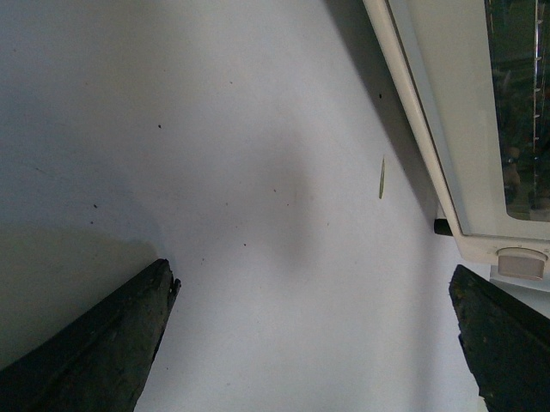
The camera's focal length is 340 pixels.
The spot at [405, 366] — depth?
I'd say 31.2 centimeters.
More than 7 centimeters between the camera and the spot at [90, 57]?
yep
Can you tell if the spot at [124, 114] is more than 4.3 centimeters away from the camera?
yep
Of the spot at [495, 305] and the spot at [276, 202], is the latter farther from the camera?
yep
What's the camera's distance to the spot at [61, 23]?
7.8 centimeters.
